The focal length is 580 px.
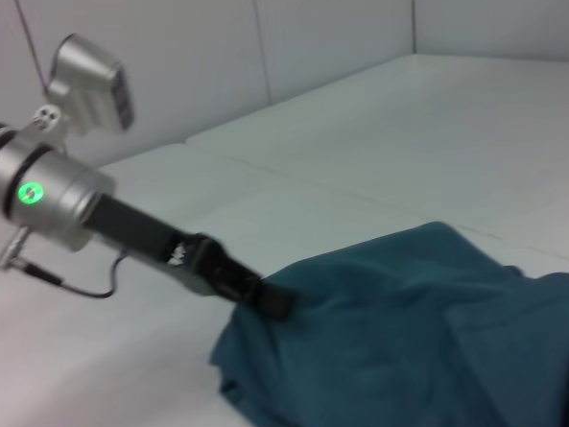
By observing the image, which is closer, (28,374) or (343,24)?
(28,374)

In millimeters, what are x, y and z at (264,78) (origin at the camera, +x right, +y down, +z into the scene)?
(-37, -248, 1065)

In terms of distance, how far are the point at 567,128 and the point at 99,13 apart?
2.208 ft

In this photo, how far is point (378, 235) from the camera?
57.6 centimetres

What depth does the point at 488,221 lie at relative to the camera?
1.859ft

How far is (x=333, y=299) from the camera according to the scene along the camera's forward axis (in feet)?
1.44

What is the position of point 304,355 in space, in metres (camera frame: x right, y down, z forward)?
(0.014, 0.098, 0.401)

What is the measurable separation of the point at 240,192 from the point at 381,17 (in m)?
0.62

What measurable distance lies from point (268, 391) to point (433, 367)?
0.361 feet

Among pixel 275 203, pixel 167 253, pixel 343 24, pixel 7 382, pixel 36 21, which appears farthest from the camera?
pixel 343 24

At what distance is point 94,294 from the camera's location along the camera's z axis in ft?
1.85

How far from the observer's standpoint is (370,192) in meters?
0.67

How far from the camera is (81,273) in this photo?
0.61m

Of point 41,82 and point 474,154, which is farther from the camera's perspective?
point 41,82

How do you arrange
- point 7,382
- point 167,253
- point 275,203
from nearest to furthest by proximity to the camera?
point 167,253 < point 7,382 < point 275,203

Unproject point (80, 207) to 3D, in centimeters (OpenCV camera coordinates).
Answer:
(-12.9, -0.4, 37.3)

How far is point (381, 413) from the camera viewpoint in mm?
360

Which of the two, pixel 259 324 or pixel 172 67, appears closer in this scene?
pixel 259 324

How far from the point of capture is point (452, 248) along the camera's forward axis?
1.574 feet

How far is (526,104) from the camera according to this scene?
86.5 cm

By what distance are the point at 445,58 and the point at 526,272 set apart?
0.81 metres

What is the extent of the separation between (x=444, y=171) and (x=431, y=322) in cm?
32.0

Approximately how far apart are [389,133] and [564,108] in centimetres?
24.4
